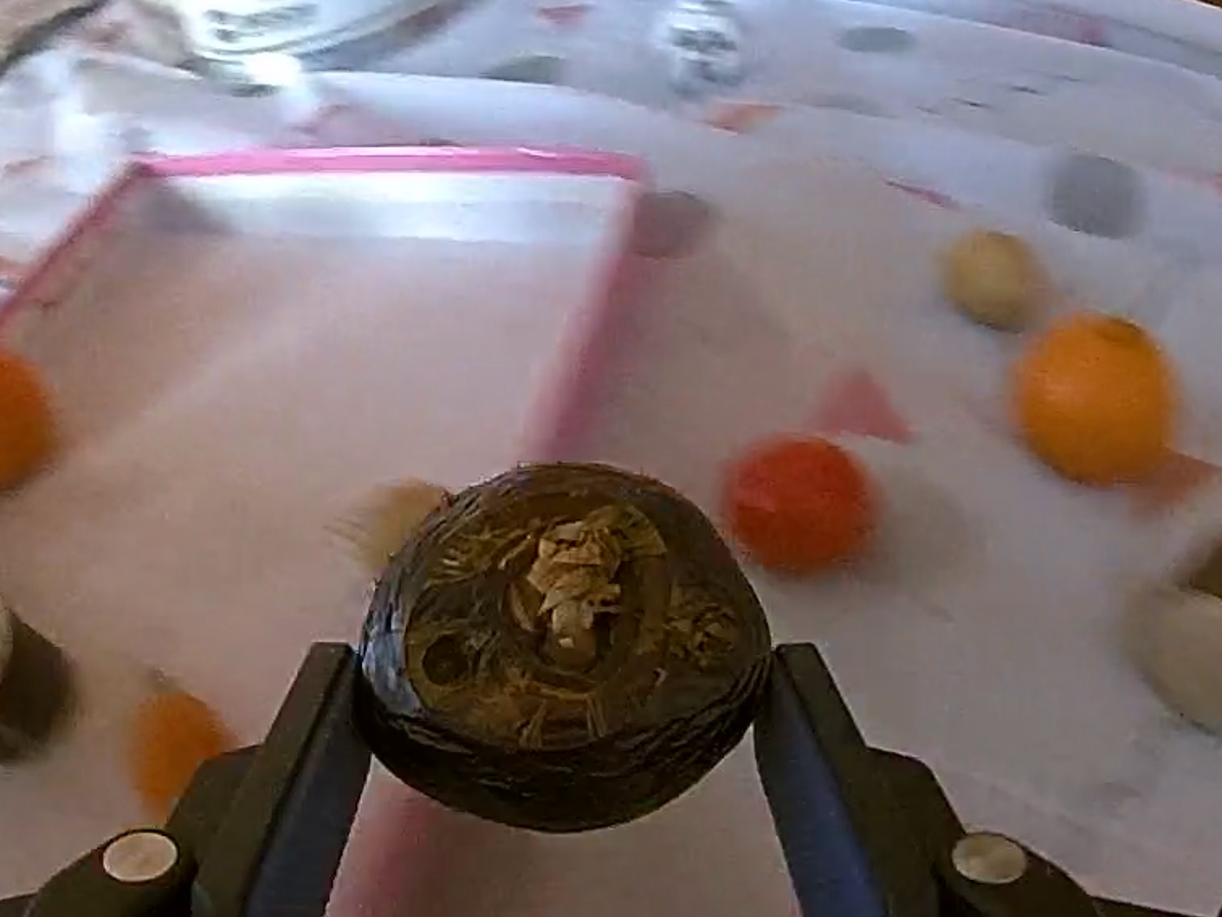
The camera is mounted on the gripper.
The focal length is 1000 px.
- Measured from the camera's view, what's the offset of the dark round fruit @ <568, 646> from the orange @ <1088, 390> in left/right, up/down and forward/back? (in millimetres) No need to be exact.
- 117mm left, 28mm down, 98mm back
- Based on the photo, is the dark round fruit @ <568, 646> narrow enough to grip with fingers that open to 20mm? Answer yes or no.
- no
